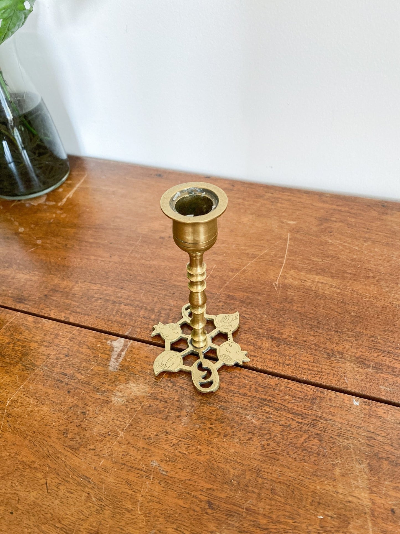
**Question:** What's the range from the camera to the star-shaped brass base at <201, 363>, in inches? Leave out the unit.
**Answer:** 17.4

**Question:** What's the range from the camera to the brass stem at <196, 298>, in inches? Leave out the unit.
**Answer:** 16.4

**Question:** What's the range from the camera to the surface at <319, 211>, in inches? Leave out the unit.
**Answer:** 22.7

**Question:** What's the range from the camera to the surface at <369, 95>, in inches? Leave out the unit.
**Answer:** 20.9

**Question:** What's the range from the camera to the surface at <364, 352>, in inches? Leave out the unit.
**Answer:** 17.5

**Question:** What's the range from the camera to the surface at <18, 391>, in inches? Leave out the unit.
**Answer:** 17.1

